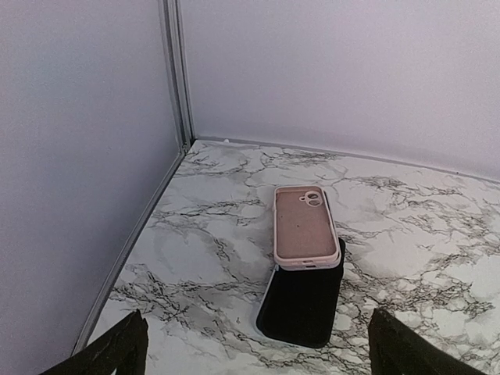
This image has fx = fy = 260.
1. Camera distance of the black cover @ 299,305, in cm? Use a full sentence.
The range from the camera to the black cover @ 299,305 is 27.2 cm.
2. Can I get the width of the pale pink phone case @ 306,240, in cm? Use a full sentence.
The span of the pale pink phone case @ 306,240 from edge to edge is 7.9 cm.
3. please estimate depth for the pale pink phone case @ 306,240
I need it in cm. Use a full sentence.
The camera sees the pale pink phone case @ 306,240 at a depth of 31.8 cm.
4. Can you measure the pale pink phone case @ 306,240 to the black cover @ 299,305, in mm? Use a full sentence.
The black cover @ 299,305 lies at a distance from the pale pink phone case @ 306,240 of about 82 mm.
